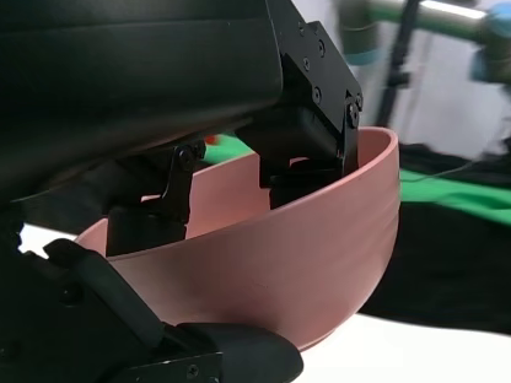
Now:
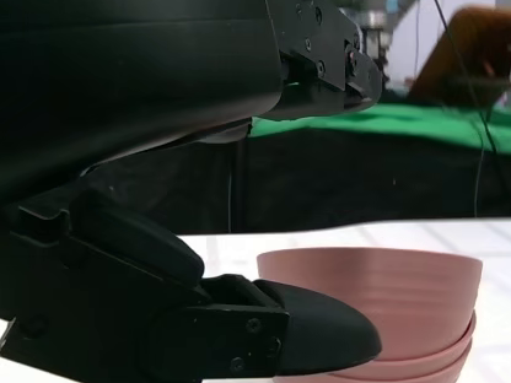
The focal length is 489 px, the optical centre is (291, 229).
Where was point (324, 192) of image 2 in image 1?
[438, 275]
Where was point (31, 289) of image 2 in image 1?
on the gripper
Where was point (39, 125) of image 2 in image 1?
on the gripper
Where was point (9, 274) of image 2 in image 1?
on the gripper
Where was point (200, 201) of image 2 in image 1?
hidden
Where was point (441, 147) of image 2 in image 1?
out of view
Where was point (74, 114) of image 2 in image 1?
on the gripper
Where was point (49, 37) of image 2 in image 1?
on the gripper
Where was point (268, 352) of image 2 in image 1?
on the gripper
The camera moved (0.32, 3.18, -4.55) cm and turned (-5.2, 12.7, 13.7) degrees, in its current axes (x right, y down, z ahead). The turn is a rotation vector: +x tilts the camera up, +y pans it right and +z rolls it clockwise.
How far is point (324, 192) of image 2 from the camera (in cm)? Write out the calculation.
In image 1: (438, 275)
Lens distortion: small
Without the rotation = (438, 275) rotated by (5.2, -12.7, -13.7) degrees = (327, 208)
Disparity in y = 208 - 192 = 16 px
Pixels from centre = 208 - 229 = -21 px
Depth = (focal length * move down - pixels from centre * move ahead) / disparity = (489 * 3.18 - (-21) * (-4.55)) / 16 = (1555.02 - 95.55) / 16 = 1459.47 / 16 = 91.2 cm
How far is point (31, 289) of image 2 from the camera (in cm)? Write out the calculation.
In image 1: it moves with the camera, so can't triangulate
Depth by eye ~ 8.2 cm
